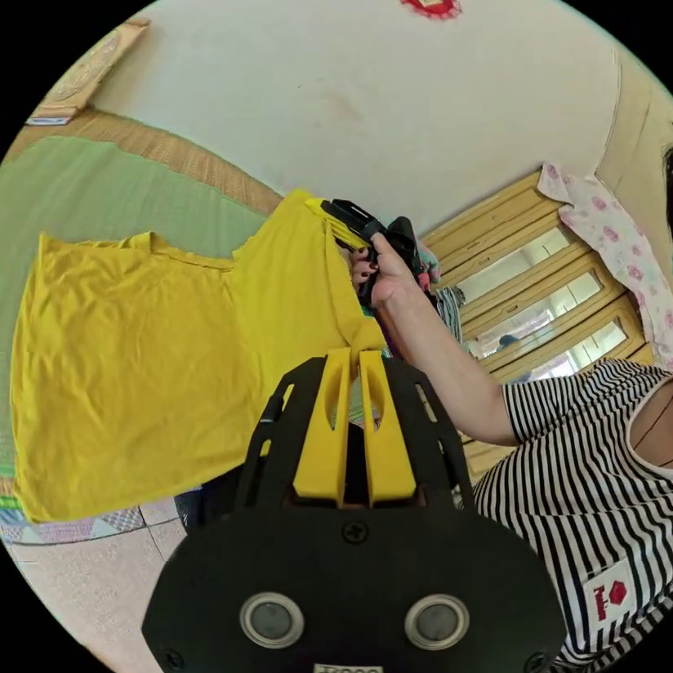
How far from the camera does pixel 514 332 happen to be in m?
1.260

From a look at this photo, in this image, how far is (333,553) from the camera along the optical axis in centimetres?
3.8

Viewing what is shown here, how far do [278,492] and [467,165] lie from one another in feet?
5.640

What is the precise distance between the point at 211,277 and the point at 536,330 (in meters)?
1.743

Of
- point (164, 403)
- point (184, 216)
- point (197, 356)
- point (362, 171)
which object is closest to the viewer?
point (164, 403)

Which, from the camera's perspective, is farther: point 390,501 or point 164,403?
point 164,403

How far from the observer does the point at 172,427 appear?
0.845 feet

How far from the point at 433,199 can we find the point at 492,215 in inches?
19.31

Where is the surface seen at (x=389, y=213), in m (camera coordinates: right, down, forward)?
(0.325, -0.804, 1.357)

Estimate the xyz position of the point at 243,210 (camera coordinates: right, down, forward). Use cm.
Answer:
(-32.6, -44.0, 70.6)

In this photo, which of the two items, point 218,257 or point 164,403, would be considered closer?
point 164,403

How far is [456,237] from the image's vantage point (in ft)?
4.839

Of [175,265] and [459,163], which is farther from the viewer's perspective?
[459,163]

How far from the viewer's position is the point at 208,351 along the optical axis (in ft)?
1.202

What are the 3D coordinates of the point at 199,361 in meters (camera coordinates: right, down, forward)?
(-0.229, 0.037, 0.345)

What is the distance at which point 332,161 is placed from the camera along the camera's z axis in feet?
3.004

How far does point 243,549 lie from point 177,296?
1.459 feet

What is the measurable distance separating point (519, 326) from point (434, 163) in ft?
3.831

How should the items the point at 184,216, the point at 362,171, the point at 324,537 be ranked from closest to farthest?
the point at 324,537
the point at 184,216
the point at 362,171

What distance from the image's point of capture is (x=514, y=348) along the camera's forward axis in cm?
125.1

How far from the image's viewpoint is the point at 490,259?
1.316 metres

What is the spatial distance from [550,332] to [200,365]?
70.38 inches

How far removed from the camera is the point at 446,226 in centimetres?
153.4
